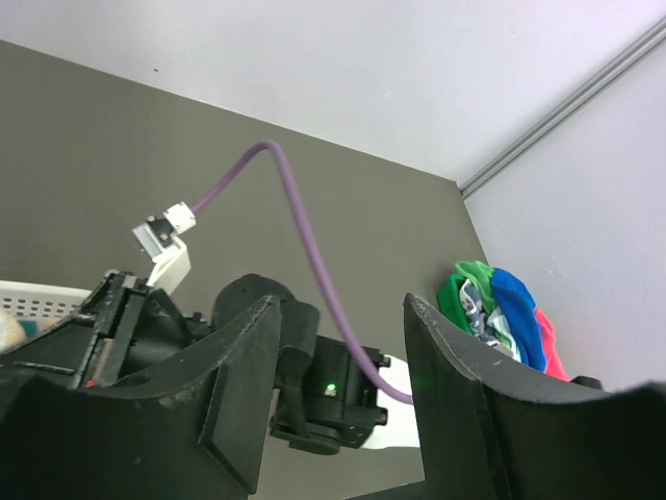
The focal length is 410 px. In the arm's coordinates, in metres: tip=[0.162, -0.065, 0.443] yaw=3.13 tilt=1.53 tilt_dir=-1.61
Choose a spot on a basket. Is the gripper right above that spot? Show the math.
Basket: at (22, 299)
Where the gripper would land: (139, 470)
Error right in the image ≈ -0.165 m
Error up in the image ≈ 0.133 m
Image right, in the arm's axes = (cos(yaw), sin(yaw)) = (cos(3.13), sin(3.13)) = (-1.000, 0.012)
Image up, in the arm's axes = (-sin(yaw), cos(yaw)) = (-0.012, -1.000)
Move = error right * image right + error up * image up = -0.165 * (-1.000, 0.012) + 0.133 * (-0.012, -1.000) = (0.163, -0.135) m
Target = tip + move = (0.162, -0.065) + (0.163, -0.135) = (0.325, -0.200) m
Distance to move = sqrt(0.163^2 + (-0.135)^2) = 0.212 m
Lined up (within 0.02 m)? 0.212 >= 0.02, so no
